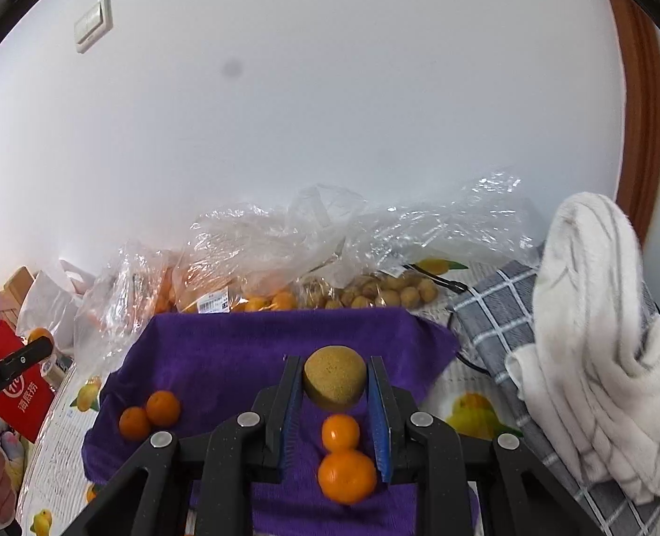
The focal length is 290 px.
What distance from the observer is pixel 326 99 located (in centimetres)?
29.8

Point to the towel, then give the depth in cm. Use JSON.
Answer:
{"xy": [235, 352], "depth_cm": 30.7}

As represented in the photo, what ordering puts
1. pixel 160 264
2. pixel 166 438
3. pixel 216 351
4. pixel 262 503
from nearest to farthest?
pixel 166 438 → pixel 262 503 → pixel 216 351 → pixel 160 264

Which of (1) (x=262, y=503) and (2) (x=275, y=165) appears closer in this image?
(1) (x=262, y=503)

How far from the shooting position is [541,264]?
0.246 metres

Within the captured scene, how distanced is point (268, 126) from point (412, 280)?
255 millimetres

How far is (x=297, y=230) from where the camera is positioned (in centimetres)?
33.5

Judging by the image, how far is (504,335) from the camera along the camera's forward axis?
0.223m

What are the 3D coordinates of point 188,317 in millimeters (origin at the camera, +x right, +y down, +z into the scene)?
(-177, 59, 325)

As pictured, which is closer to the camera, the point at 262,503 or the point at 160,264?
the point at 262,503

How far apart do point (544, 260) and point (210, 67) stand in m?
0.448

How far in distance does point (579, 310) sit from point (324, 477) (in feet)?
0.754

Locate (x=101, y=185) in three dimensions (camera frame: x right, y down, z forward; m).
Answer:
(-0.410, -0.158, 0.385)

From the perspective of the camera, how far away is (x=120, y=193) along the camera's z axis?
0.392m

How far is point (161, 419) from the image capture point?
224 millimetres

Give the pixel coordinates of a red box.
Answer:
(15, 390)

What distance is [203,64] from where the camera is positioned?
0.275m

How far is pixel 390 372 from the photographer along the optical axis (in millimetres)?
241

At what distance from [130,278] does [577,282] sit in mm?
559

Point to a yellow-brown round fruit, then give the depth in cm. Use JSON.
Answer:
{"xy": [335, 376], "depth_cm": 10.5}
